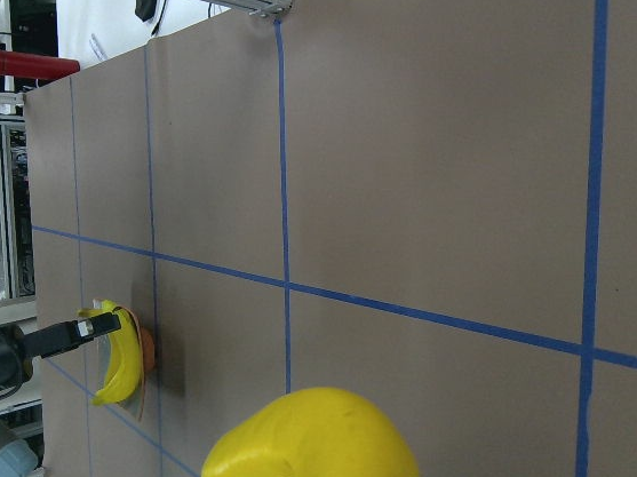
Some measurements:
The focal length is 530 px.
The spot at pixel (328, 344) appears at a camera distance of 27.2 inches.
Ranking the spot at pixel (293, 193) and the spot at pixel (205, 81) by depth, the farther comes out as the spot at pixel (205, 81).
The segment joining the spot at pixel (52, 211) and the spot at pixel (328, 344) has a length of 43.1 inches.
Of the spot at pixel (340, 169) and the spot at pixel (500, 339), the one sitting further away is the spot at pixel (340, 169).
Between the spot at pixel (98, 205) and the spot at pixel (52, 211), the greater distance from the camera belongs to the spot at pixel (52, 211).
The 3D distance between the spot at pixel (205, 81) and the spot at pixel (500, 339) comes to 23.6 inches.
